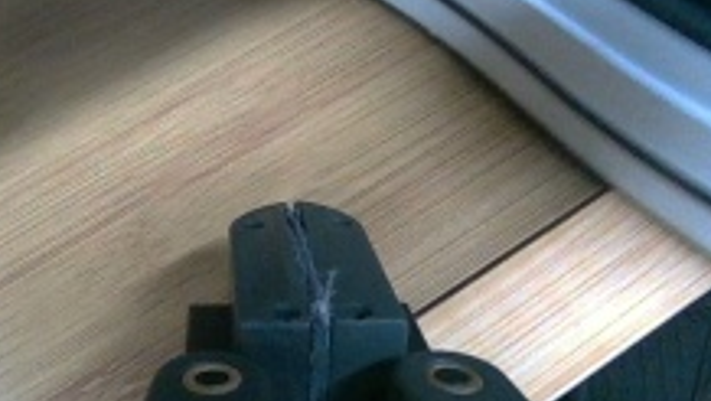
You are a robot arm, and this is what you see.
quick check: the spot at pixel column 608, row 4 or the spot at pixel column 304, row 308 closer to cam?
the spot at pixel column 304, row 308
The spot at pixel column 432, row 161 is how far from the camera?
approx. 12.6 cm
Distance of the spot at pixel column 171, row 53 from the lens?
approx. 13.7 cm
